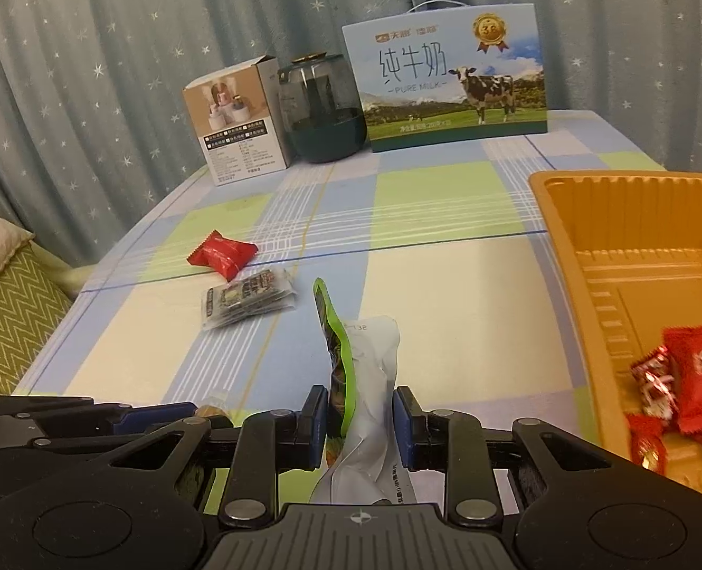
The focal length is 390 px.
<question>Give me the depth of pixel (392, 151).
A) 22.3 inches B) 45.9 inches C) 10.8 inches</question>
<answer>A</answer>
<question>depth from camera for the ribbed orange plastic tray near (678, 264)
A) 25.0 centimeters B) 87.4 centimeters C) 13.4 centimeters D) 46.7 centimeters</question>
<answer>A</answer>
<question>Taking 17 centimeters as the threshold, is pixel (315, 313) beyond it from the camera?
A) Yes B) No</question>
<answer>A</answer>
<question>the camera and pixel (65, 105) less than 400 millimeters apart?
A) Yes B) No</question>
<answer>B</answer>
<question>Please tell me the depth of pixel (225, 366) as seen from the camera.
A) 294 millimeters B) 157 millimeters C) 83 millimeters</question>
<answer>A</answer>
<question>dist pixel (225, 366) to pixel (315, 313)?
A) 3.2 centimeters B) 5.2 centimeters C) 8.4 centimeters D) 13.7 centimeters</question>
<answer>C</answer>
